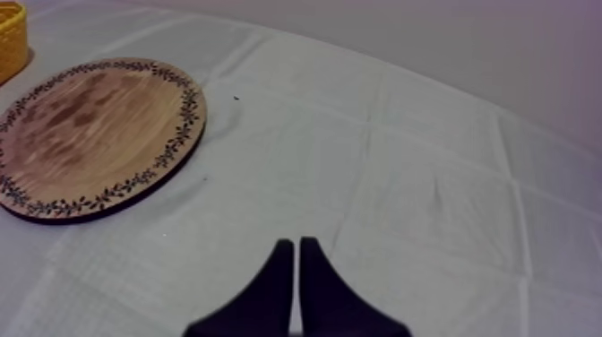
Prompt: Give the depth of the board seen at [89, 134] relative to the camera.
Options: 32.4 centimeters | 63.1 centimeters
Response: 32.4 centimeters

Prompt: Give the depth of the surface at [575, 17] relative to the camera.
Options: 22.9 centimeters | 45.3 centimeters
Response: 45.3 centimeters

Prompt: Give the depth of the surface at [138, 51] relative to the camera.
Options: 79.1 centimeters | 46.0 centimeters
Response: 46.0 centimeters

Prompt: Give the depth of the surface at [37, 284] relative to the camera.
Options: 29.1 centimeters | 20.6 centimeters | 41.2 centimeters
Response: 20.6 centimeters

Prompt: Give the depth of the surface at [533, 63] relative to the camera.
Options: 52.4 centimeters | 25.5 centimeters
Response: 52.4 centimeters

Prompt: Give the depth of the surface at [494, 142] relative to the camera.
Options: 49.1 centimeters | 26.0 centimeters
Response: 49.1 centimeters

